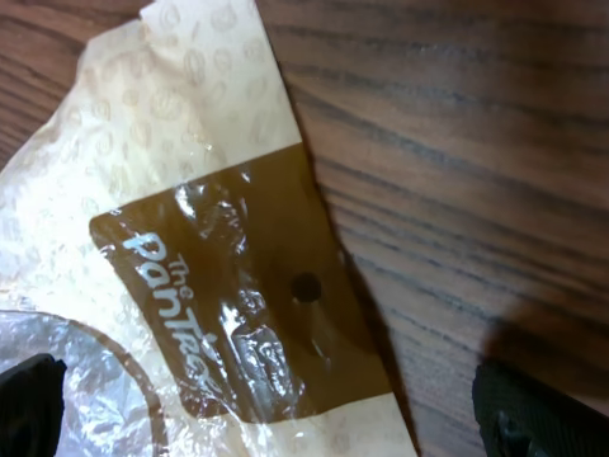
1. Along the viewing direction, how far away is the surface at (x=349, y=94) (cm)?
9.1 centimeters
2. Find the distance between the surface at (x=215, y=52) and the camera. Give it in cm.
9.9 centimeters
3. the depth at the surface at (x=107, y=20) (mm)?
110 millimeters
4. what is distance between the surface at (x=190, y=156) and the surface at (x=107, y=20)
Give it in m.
0.046 meters
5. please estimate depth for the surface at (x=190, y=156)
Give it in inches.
4.1 inches
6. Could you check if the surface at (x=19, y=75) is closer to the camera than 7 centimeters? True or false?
False
